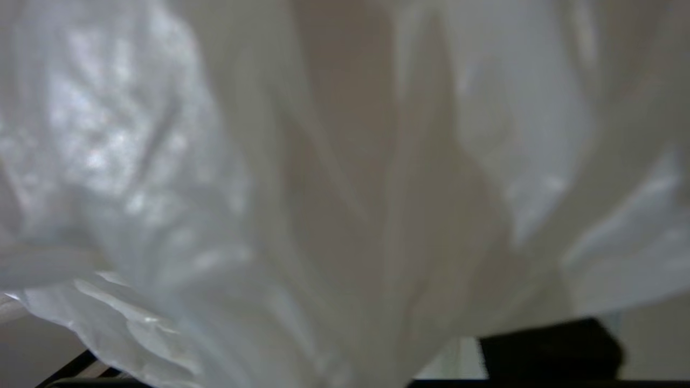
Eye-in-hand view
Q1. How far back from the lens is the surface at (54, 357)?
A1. 30.5 inches

